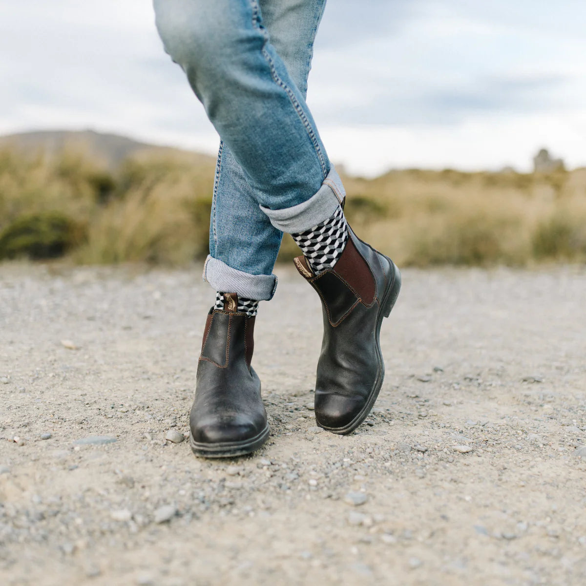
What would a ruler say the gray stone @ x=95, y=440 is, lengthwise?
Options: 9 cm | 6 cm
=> 6 cm
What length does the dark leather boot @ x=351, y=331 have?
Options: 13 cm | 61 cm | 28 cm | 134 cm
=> 28 cm
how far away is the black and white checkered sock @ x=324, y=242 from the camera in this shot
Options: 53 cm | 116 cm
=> 116 cm
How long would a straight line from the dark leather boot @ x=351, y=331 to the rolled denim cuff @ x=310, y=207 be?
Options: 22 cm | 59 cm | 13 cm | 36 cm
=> 22 cm
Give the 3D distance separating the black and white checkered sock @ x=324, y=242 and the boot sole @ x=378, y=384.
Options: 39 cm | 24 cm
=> 24 cm
